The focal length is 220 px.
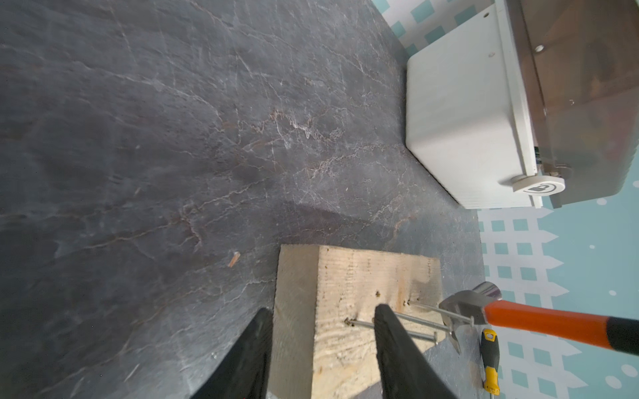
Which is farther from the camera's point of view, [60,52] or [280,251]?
[280,251]

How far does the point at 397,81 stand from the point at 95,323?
39.3cm

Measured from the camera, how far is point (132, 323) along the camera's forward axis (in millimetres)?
96

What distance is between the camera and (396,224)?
282mm

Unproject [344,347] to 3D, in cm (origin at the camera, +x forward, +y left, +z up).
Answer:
(12.9, -1.3, -8.3)

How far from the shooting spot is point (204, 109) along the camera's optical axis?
13.0 centimetres

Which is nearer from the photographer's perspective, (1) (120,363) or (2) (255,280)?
(1) (120,363)

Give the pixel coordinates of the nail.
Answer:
[439, 311]

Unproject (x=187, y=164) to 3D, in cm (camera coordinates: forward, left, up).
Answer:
(11.9, 7.2, 1.5)

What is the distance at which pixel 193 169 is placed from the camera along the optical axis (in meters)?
0.121

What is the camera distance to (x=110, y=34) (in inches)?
4.06

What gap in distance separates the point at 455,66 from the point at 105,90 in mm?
362

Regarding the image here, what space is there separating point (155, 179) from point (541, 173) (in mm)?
429

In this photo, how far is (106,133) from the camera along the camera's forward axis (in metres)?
0.098

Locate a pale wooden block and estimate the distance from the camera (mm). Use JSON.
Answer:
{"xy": [362, 276], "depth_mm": 151}

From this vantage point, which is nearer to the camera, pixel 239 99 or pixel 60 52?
pixel 60 52

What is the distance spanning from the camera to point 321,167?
19.5cm

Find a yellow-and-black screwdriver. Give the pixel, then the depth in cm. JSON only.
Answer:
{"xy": [490, 358], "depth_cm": 45.8}

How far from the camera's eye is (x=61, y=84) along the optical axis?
9.0cm

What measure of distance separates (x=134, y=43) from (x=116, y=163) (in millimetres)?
58
